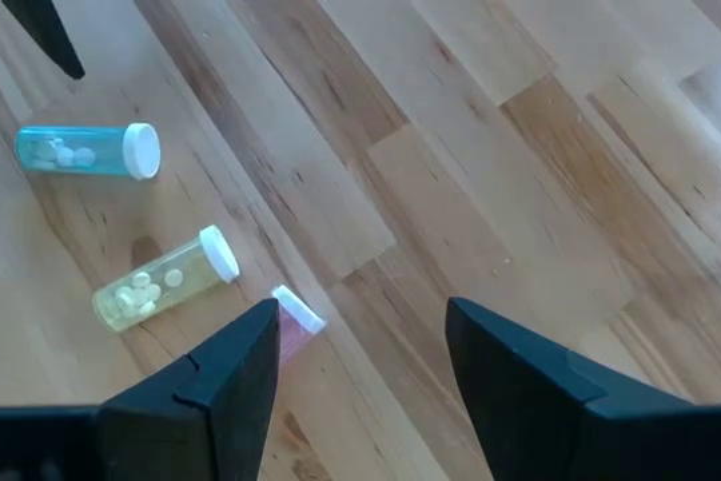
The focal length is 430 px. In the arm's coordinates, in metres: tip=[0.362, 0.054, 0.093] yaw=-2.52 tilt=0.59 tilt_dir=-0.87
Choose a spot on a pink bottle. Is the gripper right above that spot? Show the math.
Pink bottle: pixel (295, 318)
Where the gripper would land: (362, 328)
Offset right in the image ≈ -0.031 m
Offset up in the image ≈ 0.004 m
Image right, in the arm's axes = (cos(yaw), sin(yaw)) = (cos(-2.52), sin(-2.52)) = (-0.813, -0.582)
Image up, in the arm's axes = (-sin(yaw), cos(yaw)) = (0.582, -0.813)
Move = offset right × image right + offset up × image up = -0.031 × (-0.813, -0.582) + 0.004 × (0.582, -0.813) = (0.028, 0.015) m
Target = tip + move = (0.362, 0.054) + (0.028, 0.015) = (0.390, 0.069) m
Length of the move = √(0.028² + 0.015²) = 0.032 m
Lined up (within 0.02 m)? 0.032 ≥ 0.02, so no
